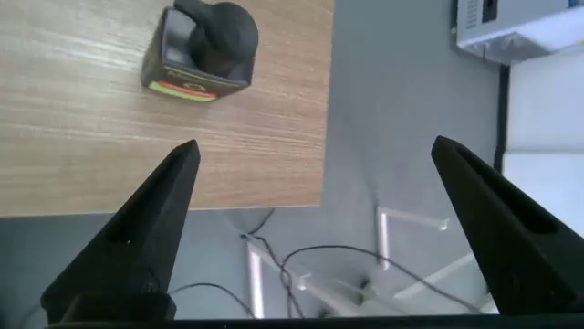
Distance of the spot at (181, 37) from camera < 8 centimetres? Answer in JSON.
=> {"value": false}
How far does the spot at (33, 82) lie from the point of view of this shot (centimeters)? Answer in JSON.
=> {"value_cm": 22.7}
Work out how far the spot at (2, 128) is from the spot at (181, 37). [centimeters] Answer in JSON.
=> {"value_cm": 16.0}
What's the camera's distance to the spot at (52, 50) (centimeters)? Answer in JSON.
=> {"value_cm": 23.1}
